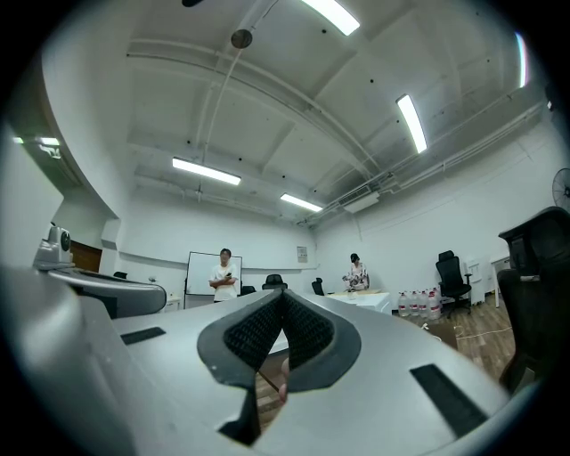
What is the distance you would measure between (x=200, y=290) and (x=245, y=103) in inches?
139.01

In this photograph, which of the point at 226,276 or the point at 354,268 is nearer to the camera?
the point at 226,276

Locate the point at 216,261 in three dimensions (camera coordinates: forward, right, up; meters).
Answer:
(2.778, -1.542, -0.802)

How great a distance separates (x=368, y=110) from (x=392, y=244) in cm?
299.0

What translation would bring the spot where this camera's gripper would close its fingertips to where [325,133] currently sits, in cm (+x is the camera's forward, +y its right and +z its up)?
(190.8, 69.5, 165.5)

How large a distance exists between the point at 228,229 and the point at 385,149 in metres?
4.36

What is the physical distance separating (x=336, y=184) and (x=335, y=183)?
0.196 ft

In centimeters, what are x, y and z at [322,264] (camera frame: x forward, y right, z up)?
(451.4, 129.6, -137.4)

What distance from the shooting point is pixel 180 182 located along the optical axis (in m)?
2.66

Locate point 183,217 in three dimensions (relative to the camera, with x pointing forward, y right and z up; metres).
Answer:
(2.807, -2.491, 0.192)

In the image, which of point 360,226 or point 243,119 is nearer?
point 243,119

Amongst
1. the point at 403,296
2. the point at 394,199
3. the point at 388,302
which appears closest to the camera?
the point at 388,302

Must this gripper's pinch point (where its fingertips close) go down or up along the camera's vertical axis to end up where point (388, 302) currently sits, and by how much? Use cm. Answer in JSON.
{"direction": "down", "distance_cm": 40.3}

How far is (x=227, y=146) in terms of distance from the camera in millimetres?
2262

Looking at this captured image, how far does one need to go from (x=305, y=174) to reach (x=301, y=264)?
2825mm

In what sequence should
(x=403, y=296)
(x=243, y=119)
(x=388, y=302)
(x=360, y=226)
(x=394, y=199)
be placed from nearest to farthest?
(x=388, y=302) < (x=243, y=119) < (x=403, y=296) < (x=394, y=199) < (x=360, y=226)

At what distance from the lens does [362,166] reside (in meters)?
2.61

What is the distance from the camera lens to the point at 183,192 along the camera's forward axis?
8.781ft

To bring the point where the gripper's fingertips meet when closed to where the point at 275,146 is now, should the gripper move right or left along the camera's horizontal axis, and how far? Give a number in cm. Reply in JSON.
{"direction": "left", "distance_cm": 18.9}

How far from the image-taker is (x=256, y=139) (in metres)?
2.22

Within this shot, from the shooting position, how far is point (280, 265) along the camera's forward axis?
3943 mm

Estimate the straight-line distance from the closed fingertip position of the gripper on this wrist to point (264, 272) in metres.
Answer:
3.79

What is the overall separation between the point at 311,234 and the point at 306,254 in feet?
2.75

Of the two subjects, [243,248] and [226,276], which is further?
[243,248]

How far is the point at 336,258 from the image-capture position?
413.9 centimetres

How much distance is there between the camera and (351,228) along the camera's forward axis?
12.807 feet

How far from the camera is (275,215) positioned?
12.954 ft
